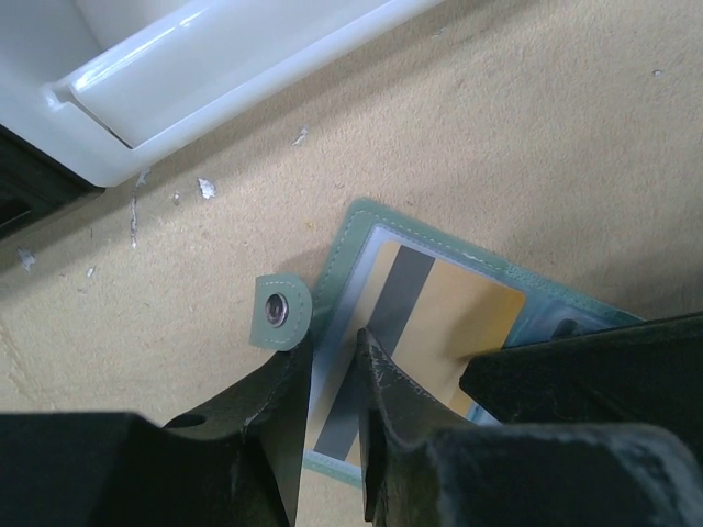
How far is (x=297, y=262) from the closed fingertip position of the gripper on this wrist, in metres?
0.03

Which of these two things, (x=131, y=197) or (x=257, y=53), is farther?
(x=131, y=197)

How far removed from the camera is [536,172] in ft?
0.47

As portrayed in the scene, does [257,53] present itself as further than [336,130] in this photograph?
No

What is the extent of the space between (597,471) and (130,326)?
0.16 metres

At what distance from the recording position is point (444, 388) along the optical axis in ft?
0.53

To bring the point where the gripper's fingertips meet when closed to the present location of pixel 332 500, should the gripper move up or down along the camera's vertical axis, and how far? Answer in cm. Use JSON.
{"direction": "down", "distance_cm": 7.1}

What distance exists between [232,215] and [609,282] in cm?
13.6

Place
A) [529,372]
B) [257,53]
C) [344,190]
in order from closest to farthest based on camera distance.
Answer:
[257,53] < [529,372] < [344,190]

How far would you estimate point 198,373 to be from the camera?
0.529 ft

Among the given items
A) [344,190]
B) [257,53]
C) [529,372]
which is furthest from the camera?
[344,190]

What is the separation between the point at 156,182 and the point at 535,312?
141 mm

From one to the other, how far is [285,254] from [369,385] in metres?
0.07

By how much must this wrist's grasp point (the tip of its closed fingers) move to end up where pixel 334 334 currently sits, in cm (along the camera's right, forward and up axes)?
(0.0, 0.9, 0.0)

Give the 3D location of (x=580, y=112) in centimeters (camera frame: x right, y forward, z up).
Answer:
(7.3, 13.9, 5.1)

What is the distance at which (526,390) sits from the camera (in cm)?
12.4

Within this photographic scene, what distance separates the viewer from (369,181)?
14.5 centimetres

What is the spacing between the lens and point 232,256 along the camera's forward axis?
151 mm

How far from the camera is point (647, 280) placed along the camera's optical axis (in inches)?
5.98

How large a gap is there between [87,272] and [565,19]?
0.598ft

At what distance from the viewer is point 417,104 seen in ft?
0.46

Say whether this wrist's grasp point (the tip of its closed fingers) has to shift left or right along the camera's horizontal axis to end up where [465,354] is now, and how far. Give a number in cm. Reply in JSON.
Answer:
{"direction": "right", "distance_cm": 4.8}

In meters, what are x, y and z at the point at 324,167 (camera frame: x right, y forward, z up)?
(-0.011, 0.144, 0.034)

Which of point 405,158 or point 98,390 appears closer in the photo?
point 405,158

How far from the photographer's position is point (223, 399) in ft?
0.28

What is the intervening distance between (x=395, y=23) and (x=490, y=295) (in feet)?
0.31

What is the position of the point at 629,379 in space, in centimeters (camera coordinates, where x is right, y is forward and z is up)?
(6.8, 10.6, -2.8)
